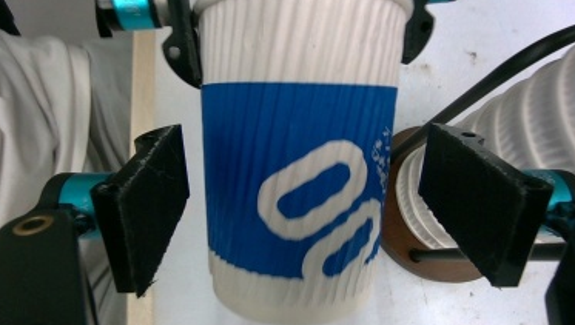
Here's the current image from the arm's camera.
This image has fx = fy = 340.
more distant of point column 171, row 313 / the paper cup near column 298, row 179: Point column 171, row 313.
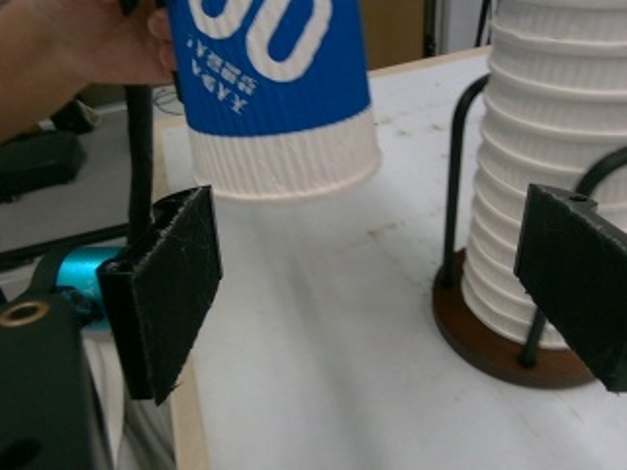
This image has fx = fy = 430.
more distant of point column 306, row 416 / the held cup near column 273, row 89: Point column 306, row 416.
